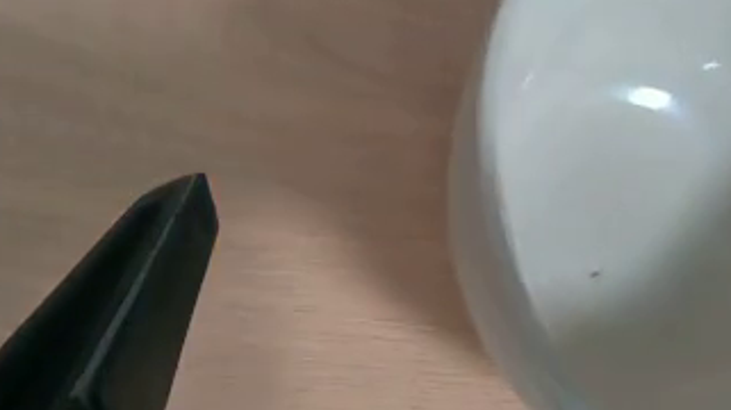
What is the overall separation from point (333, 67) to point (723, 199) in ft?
0.324

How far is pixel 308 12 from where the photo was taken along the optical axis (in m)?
0.163

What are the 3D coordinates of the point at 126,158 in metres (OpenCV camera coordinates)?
(-0.045, -0.009, 0.145)

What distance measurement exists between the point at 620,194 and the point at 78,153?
0.116 m

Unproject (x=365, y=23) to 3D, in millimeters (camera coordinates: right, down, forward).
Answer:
(0, -40, 167)

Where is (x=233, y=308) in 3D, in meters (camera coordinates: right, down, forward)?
(-0.028, 0.023, 0.164)

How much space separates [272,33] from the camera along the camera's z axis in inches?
6.27

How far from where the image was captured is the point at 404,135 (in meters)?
0.167

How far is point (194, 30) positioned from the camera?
0.154 meters

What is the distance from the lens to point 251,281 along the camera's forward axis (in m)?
0.165

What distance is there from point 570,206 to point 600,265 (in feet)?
0.051

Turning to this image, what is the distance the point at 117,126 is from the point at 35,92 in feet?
0.049

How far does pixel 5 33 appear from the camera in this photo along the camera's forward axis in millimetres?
143

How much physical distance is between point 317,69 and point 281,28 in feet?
0.037

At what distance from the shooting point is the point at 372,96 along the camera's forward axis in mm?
162

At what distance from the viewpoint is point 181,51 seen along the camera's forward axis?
15.2cm

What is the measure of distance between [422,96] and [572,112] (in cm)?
3.5

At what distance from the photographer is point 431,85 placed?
0.550 ft
